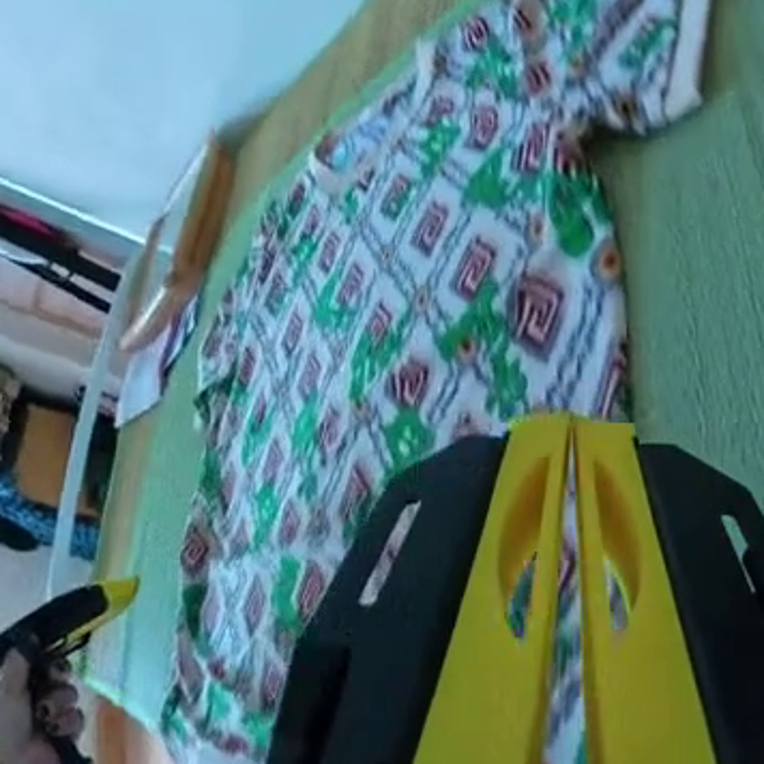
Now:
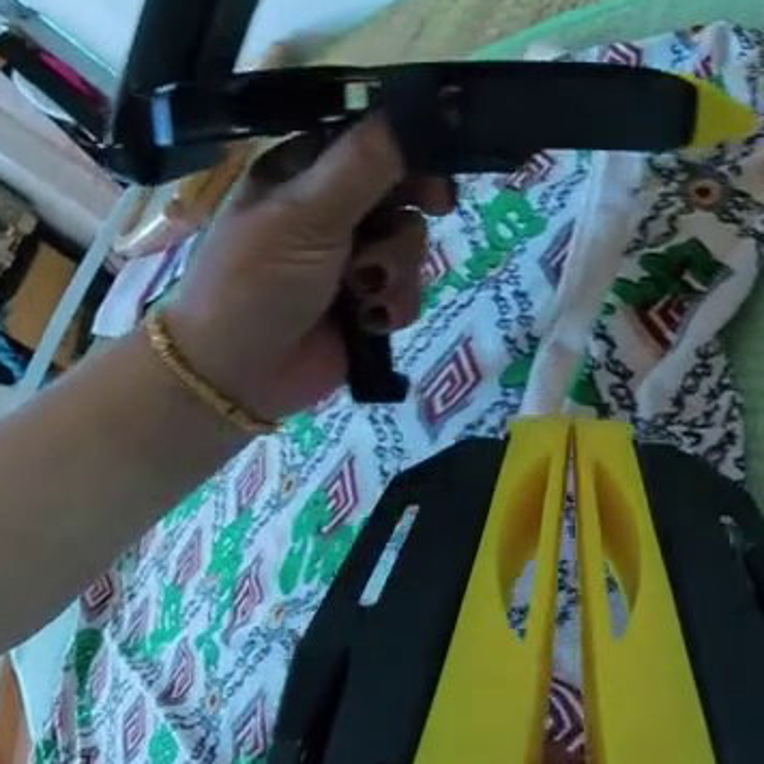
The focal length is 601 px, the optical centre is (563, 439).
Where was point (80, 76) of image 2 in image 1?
[43, 221]
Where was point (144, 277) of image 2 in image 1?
[156, 353]
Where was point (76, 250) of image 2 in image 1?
[67, 403]
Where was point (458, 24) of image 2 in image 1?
[363, 60]
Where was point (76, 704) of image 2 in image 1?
[200, 647]
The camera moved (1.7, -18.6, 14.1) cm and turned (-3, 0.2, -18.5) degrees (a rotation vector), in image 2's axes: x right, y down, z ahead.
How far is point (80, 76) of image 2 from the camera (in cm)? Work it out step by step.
In image 1: (43, 221)
Lens distortion: too large to triangulate
Depth by eye: about 95.4 cm
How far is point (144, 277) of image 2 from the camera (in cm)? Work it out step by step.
In image 1: (156, 353)
Lens distortion: too large to triangulate
Depth by eye: about 83.5 cm
